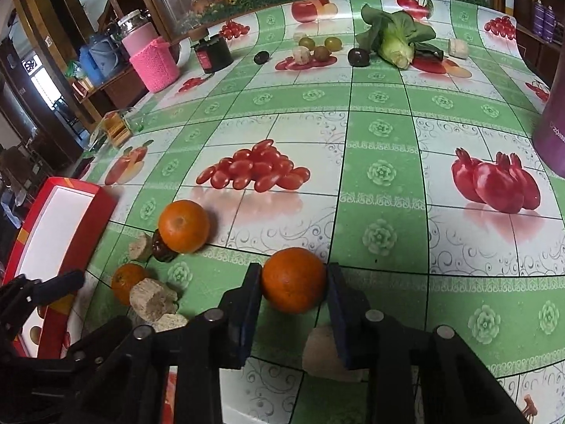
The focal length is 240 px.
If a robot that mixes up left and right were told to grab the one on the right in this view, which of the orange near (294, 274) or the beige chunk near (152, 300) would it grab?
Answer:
the beige chunk
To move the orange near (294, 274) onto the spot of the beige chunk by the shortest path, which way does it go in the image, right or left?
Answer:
left
